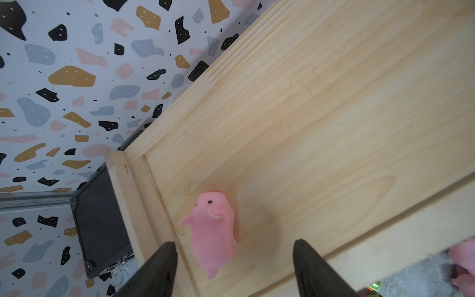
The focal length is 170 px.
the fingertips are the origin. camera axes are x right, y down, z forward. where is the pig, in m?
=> -0.014, -0.004, 0.016
